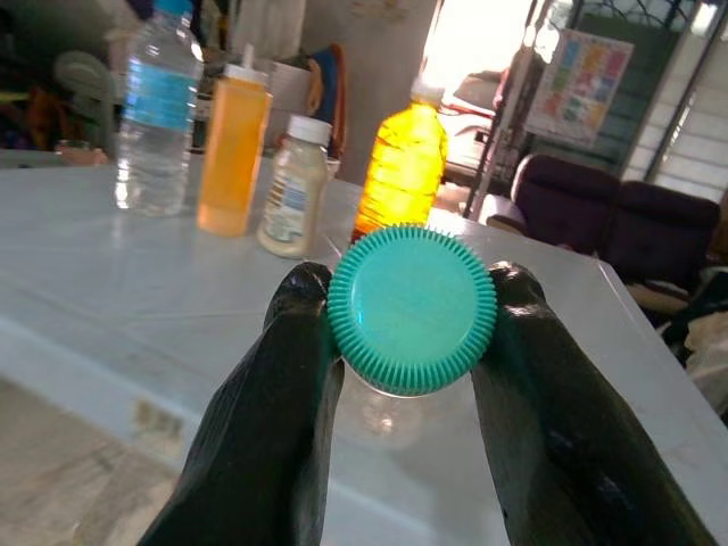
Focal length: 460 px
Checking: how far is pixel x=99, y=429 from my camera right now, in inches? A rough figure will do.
10 in
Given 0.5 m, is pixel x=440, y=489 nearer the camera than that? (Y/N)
Y
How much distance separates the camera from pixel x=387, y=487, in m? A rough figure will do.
0.21 m
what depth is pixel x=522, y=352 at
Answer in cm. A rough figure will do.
7 cm
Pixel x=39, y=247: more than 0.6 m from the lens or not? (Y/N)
N
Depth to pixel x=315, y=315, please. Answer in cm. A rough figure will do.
8 cm
